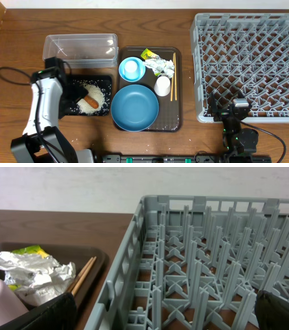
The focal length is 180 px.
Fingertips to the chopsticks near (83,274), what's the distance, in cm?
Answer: approximately 29 cm
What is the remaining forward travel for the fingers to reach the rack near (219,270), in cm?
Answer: approximately 20 cm
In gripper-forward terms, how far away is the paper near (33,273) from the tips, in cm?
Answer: approximately 18 cm
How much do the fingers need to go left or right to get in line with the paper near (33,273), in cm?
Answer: 21 cm to the left
